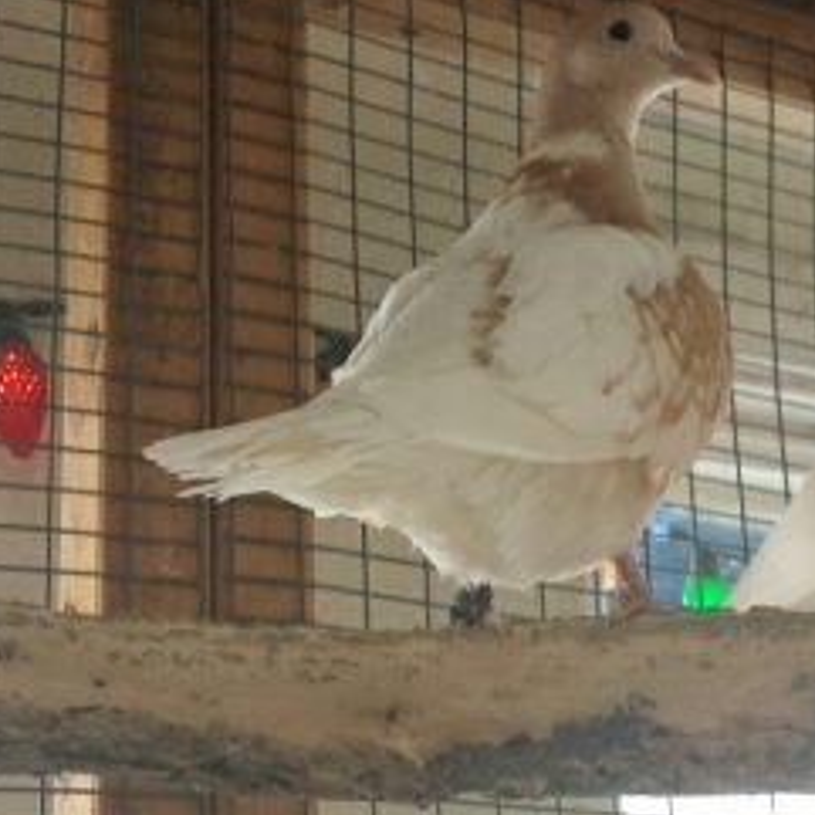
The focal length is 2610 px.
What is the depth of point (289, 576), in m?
0.891
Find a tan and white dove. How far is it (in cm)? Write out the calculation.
Position in the image: (519, 356)
Opposite edges: (404, 532), (715, 72)
Size in the image = sqrt((715 - 404)**2 + (532 - 72)**2) = 555 px
True size ~ 17.0 cm
Depth = focal length * true size / size in the image = 2610 * 17.0 / 555 = 79.9 cm
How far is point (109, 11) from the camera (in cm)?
93.9
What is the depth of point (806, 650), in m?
0.675
